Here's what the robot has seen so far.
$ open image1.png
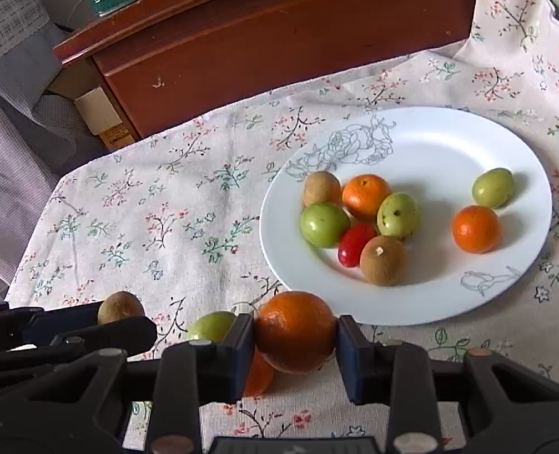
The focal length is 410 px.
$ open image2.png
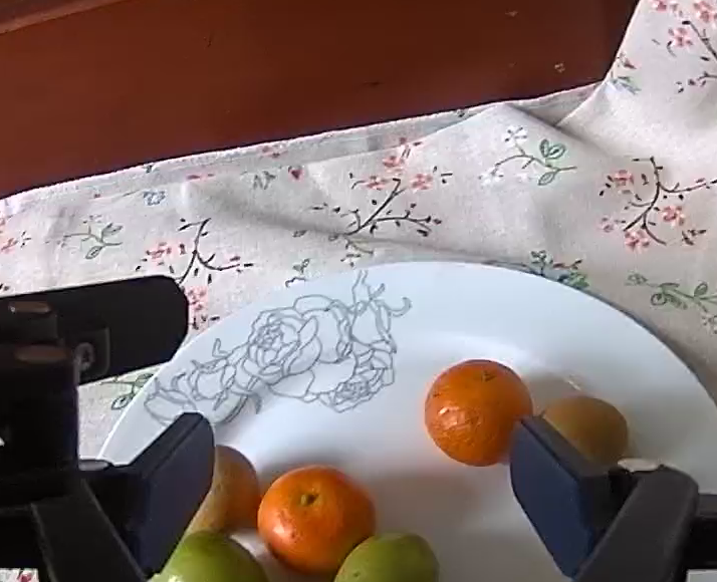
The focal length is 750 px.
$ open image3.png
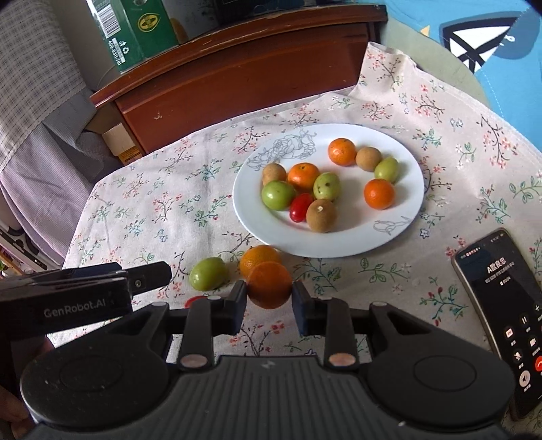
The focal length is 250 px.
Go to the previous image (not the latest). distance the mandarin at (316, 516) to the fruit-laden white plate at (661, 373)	119 millimeters
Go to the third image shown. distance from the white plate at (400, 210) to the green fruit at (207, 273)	179 millimeters
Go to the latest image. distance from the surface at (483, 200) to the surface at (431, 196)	62 millimeters
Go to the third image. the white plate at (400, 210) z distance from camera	205 millimeters
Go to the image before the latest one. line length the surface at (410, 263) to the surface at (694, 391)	114 millimeters
